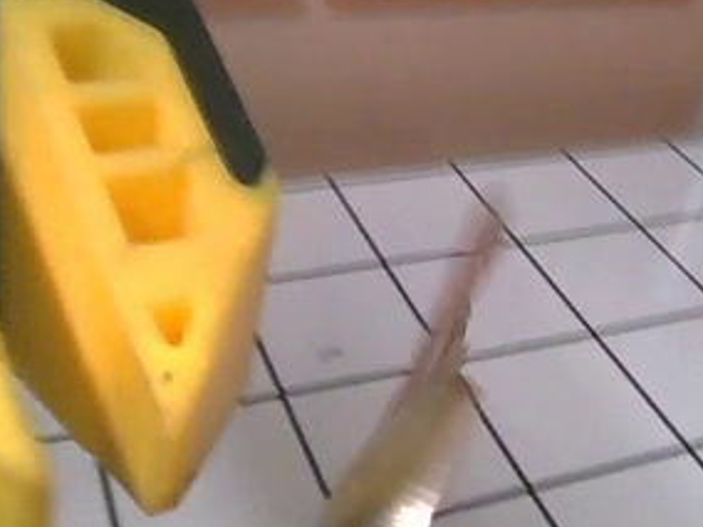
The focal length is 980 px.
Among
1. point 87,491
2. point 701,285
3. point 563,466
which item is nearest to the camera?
point 87,491

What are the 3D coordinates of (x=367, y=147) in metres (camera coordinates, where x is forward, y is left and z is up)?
(0.798, -0.014, 0.094)

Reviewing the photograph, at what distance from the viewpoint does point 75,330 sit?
0.11 meters

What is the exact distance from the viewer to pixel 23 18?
4.73 inches

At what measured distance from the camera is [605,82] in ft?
2.80

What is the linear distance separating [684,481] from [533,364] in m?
0.11

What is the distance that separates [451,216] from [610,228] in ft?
0.38

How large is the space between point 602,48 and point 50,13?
0.77 metres

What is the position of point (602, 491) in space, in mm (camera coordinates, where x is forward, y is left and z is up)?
(495, -129, -117)

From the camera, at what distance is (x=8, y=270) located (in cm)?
13.5

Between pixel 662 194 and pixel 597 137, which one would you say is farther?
pixel 597 137

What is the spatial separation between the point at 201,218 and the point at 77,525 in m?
0.38

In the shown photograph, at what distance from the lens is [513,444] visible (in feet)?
1.69

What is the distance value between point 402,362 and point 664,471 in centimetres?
15.6

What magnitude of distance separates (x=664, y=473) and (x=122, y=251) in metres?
0.46

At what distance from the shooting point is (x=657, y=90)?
881 millimetres

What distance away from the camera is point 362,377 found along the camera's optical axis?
54.9cm

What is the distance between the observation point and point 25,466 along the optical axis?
0.285 ft

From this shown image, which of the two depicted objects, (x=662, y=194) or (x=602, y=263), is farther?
(x=662, y=194)

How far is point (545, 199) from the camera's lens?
72.5 centimetres

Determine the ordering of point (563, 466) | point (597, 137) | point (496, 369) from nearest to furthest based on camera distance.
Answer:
point (563, 466)
point (496, 369)
point (597, 137)

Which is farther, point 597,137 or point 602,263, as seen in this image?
point 597,137

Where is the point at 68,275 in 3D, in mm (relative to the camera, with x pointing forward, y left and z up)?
(113, 32, -1)
